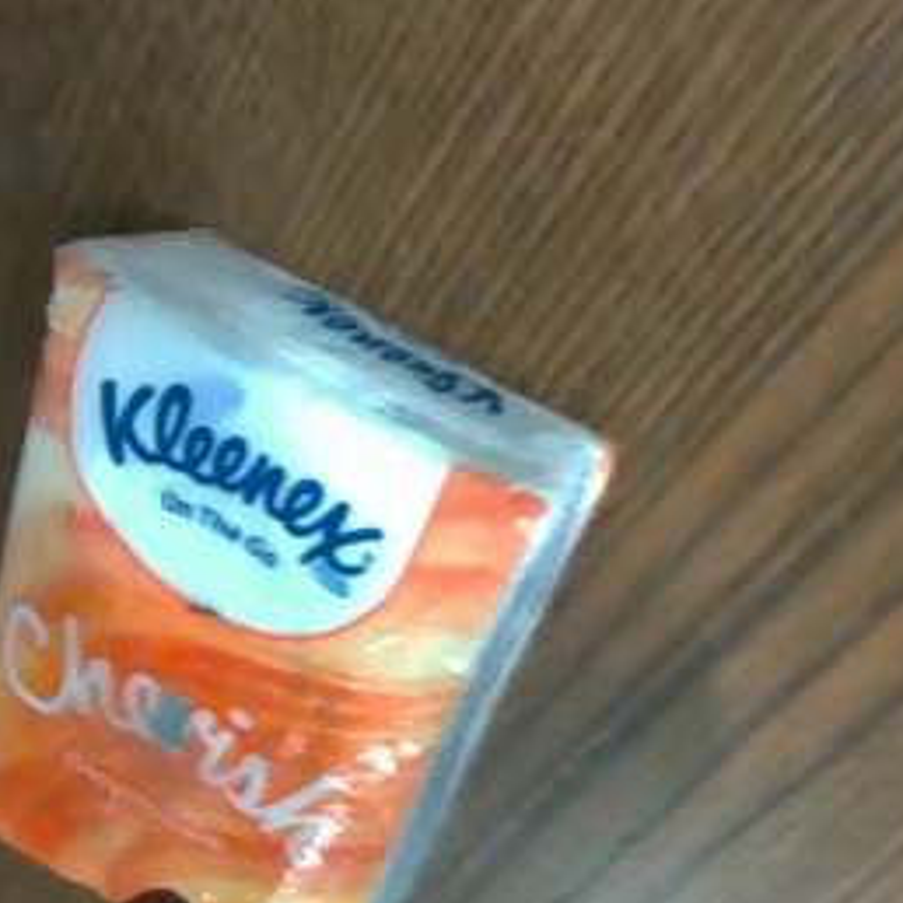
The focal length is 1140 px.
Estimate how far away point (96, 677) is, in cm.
12.0
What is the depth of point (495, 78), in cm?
11.5
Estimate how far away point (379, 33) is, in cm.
11.6
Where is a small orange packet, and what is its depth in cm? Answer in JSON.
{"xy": [302, 509], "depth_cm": 10.6}
